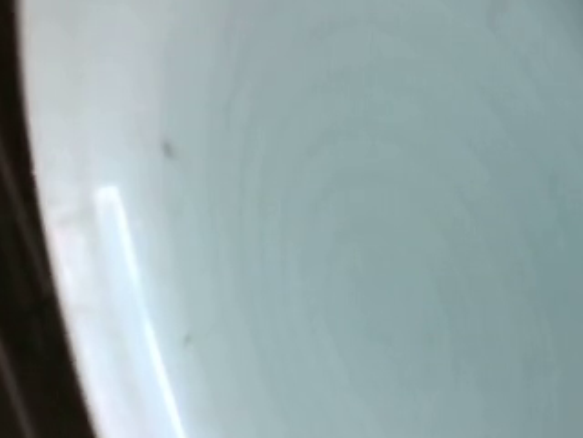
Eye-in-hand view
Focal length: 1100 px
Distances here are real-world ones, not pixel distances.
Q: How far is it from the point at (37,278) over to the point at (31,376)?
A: Approximately 3.4 centimeters.
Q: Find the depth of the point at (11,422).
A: Approximately 36.9 centimeters.
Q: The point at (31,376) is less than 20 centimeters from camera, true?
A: No.
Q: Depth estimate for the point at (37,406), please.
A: Approximately 37.5 centimeters.
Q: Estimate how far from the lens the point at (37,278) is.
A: Approximately 38.7 centimeters.
